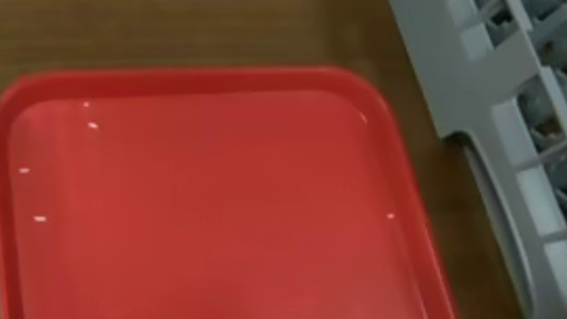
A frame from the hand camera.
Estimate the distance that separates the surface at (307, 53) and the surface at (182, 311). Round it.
0.24 metres.
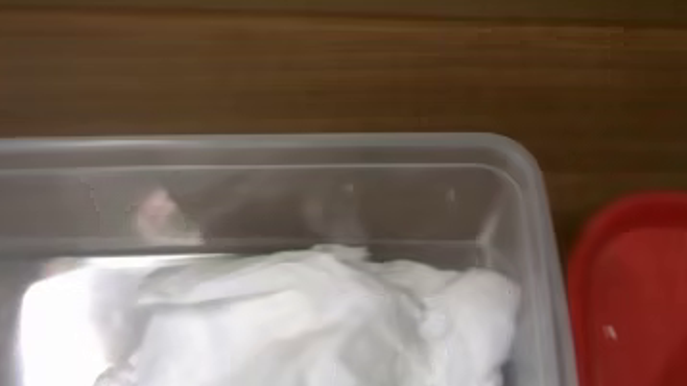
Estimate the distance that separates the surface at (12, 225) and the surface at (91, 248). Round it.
0.03 metres.
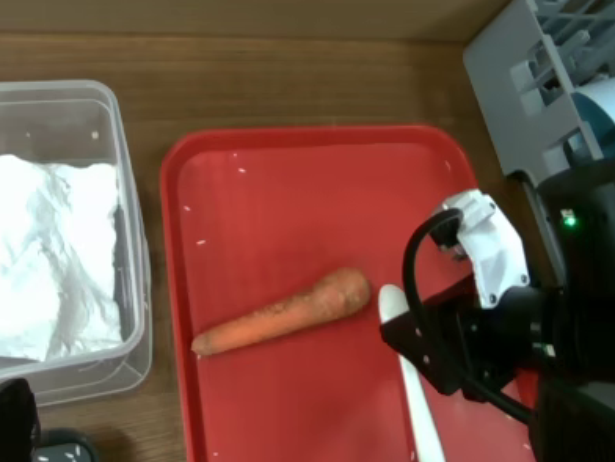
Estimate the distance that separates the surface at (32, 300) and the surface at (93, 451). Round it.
0.12 metres.
